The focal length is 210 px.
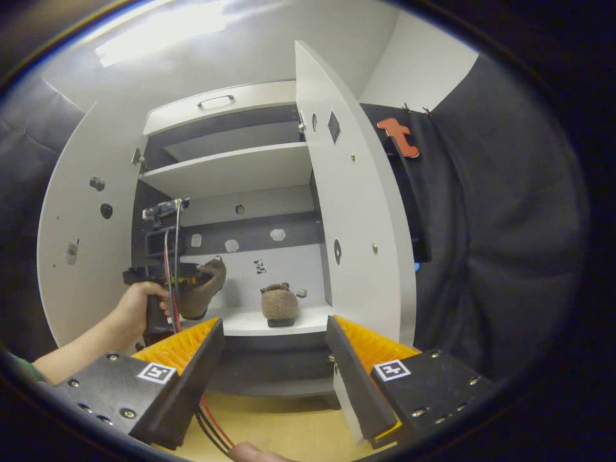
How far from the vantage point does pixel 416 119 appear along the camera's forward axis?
86.7cm

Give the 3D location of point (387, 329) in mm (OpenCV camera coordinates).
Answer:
(71, 92, 146)

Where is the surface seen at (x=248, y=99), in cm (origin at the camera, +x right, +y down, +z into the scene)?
(-15.6, -44.6, 47.4)

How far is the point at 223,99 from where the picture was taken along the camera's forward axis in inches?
18.53

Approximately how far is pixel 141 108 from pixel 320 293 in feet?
2.978

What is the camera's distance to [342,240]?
27.5 cm

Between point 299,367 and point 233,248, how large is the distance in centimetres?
47.3

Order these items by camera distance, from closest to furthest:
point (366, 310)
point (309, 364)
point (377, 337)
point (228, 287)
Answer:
point (377, 337) < point (366, 310) < point (309, 364) < point (228, 287)

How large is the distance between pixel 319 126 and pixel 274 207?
0.421m

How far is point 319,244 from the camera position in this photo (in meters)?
0.652

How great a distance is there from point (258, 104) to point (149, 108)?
15.48 inches

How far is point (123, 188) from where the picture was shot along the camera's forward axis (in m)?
0.342

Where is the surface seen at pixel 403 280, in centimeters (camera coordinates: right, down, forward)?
(7.1, 4.0, 13.6)

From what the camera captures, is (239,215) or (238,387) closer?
(238,387)

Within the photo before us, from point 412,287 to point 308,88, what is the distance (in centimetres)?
38.6

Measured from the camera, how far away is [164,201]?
557 millimetres

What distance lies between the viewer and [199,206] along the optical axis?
66.8 centimetres

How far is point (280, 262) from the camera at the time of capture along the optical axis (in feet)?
2.112

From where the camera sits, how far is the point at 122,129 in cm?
30.3

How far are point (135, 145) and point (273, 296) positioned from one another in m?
0.587

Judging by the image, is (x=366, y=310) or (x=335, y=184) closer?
(x=366, y=310)

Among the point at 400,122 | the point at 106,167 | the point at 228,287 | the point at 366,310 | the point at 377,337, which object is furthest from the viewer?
the point at 400,122

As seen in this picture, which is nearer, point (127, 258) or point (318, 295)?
point (127, 258)
